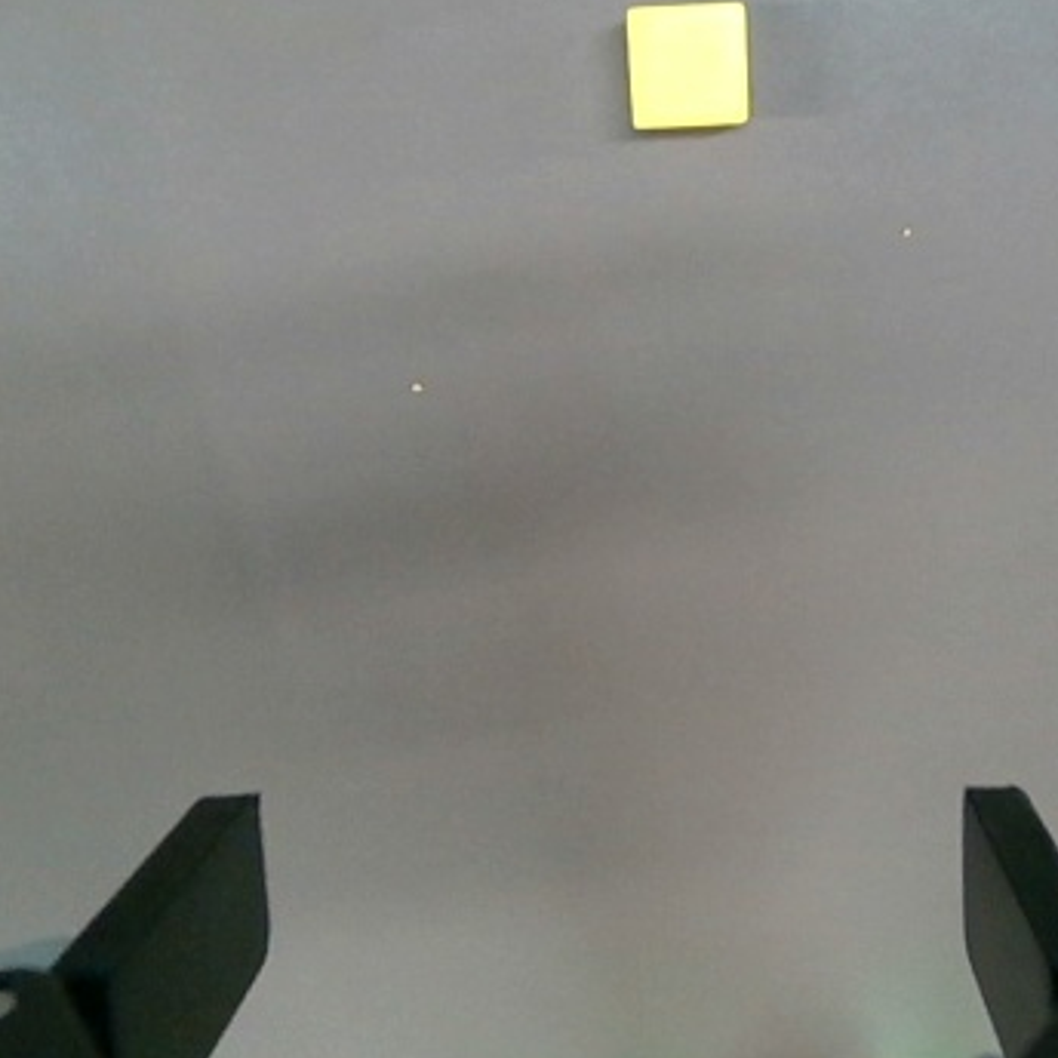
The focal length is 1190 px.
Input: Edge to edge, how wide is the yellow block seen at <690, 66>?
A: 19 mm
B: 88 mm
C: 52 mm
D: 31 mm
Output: C
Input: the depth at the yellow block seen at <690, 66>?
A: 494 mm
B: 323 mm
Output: A
